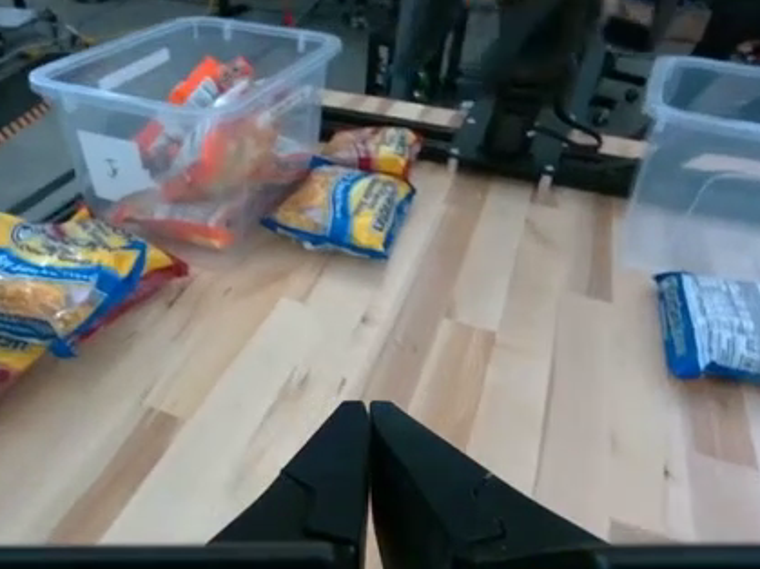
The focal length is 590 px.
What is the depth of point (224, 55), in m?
0.660
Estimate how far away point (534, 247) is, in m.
0.598
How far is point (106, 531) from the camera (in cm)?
33.6
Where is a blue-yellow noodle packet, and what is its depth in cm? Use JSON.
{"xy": [345, 211], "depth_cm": 57.0}
